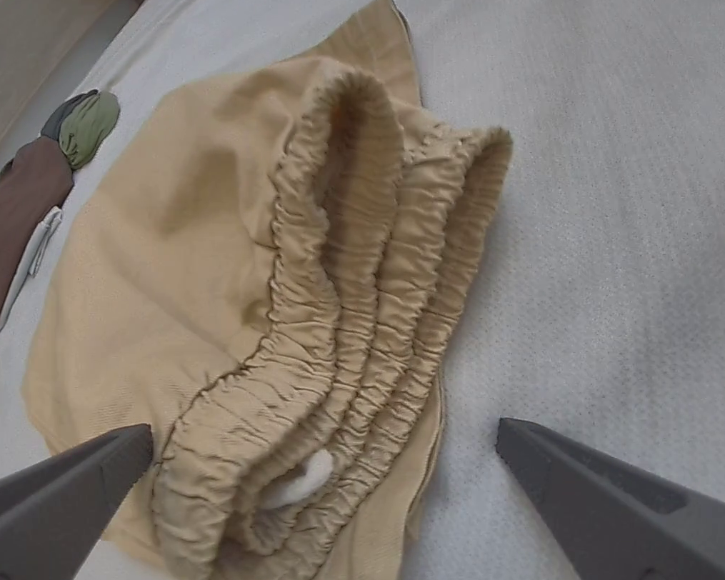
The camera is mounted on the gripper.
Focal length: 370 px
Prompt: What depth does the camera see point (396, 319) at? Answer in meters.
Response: 0.099

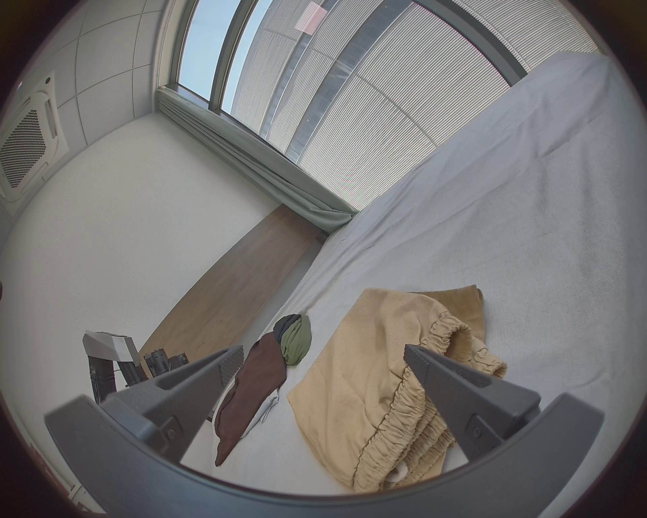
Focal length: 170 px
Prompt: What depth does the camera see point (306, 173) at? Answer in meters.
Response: 1.134

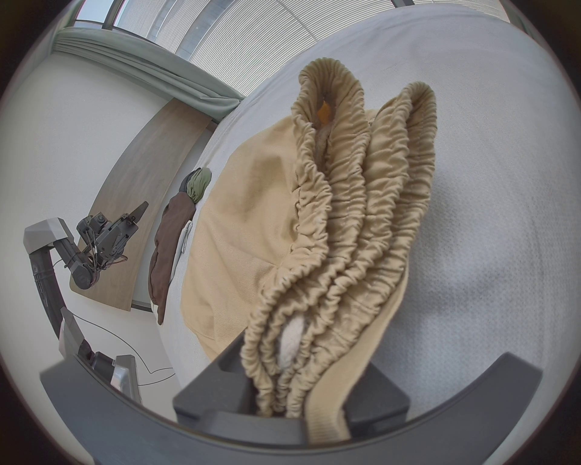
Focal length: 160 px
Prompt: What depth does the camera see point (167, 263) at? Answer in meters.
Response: 0.369

